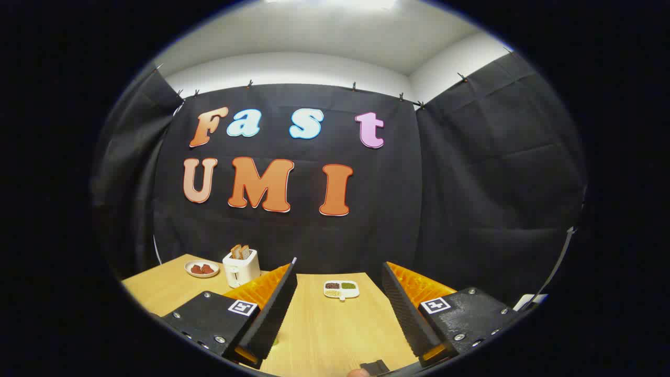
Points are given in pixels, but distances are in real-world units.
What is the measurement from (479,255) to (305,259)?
84.4cm

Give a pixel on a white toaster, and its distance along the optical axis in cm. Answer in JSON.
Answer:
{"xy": [241, 267], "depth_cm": 51.7}

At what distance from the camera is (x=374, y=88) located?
123.8 cm

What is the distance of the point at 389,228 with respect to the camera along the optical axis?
0.875 meters

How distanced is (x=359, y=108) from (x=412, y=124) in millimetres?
380

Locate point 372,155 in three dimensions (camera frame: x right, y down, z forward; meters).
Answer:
(0.183, -0.249, 0.911)

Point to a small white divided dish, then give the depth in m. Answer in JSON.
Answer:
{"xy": [341, 289], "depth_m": 0.620}

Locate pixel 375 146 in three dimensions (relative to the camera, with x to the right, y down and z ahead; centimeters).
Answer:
(20.3, -31.4, 92.2)

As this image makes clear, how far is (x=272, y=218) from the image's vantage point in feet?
2.646

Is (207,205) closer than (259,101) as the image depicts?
Yes

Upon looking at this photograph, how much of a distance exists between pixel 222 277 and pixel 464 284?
3.709 ft

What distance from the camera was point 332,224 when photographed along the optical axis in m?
0.843

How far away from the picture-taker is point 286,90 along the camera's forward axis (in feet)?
2.974

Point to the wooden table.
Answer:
(325,330)

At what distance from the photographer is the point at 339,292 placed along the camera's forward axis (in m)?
0.593

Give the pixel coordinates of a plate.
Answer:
(202, 269)

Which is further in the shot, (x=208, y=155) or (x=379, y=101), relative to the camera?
(x=379, y=101)

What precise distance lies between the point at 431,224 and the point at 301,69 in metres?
1.785

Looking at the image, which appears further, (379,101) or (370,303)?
(379,101)

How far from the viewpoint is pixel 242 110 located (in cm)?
85.8

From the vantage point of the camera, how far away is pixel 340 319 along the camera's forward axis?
41.7 centimetres
